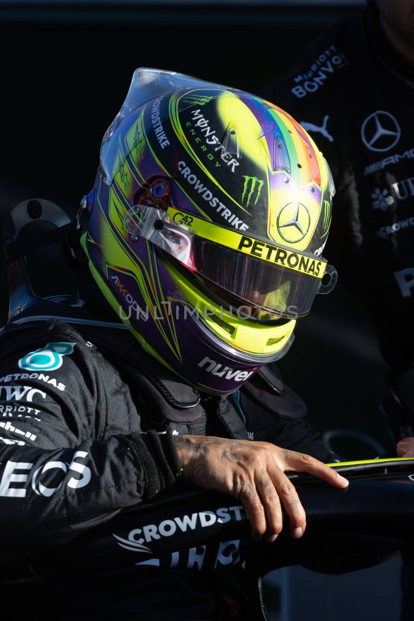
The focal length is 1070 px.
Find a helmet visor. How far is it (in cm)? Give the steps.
Location: (234, 262)
Edge pixels: (126, 215), (327, 292)
Span in pixels = sqrt((327 - 126)^2 + (292 - 215)^2) = 215 px
Physical span: about 19.7 cm
Distance = focal length * physical span / span in pixels = 1070 * 19.7 / 215 = 98.0 cm
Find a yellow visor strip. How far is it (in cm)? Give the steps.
Location: (250, 245)
Edge pixels: (167, 214), (323, 271)
Span in pixels = sqrt((323 - 167)^2 + (271 - 214)^2) = 166 px
Physical span: about 15.2 cm
Distance = focal length * physical span / span in pixels = 1070 * 15.2 / 166 = 98.0 cm
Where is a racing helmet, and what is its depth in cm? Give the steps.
Location: (208, 226)
Edge pixels: (184, 75), (233, 391)
Span in pixels = sqrt((233 - 184)^2 + (391 - 75)^2) = 320 px
Physical span: about 29.7 cm
Distance = focal length * physical span / span in pixels = 1070 * 29.7 / 320 = 99.3 cm
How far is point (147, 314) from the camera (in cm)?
100.6
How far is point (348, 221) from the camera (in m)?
1.30
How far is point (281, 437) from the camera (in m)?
1.12
